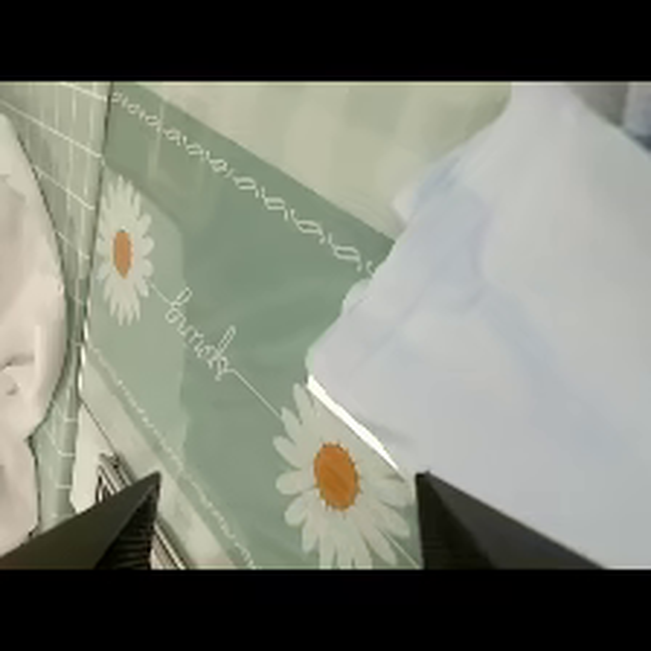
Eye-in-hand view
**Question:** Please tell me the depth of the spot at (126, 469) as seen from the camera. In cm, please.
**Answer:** 65.6 cm

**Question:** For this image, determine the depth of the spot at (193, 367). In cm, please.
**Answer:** 51.0 cm

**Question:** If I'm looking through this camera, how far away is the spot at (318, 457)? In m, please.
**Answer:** 0.389 m

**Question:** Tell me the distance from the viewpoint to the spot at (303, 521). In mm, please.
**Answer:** 410 mm

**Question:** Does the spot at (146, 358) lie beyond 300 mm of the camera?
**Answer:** yes

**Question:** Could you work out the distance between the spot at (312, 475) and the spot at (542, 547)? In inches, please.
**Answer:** 10.2 in

